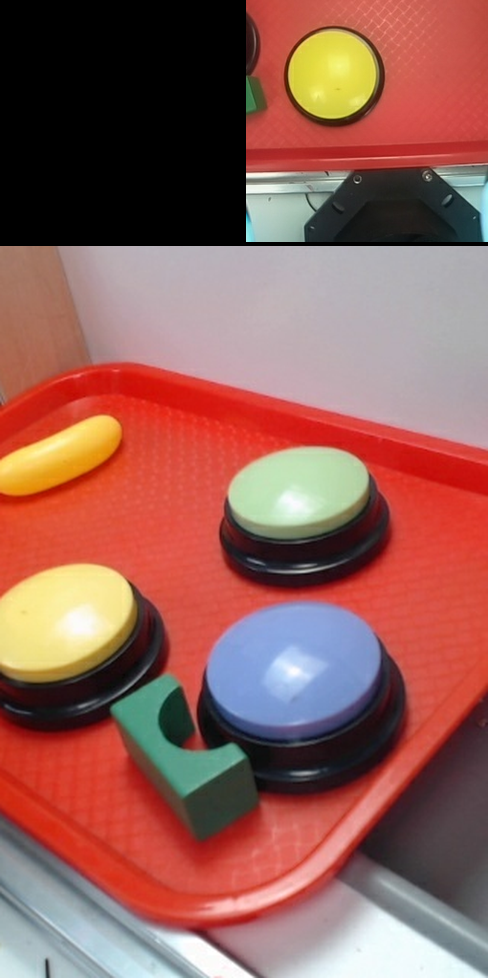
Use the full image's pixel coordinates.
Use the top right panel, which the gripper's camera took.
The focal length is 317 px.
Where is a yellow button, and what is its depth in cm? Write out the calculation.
Pixel: (331, 76)
Endpoints: (285, 76), (382, 76)
Size in pixels = 382 - 285 = 97 px
Physical size ≈ 7.7 cm
Depth = focal length · physical size / size in pixels = 317 · 7.7 / 97 = 25.2 cm
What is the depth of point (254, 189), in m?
0.276
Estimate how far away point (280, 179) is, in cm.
27.8
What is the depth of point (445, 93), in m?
0.285
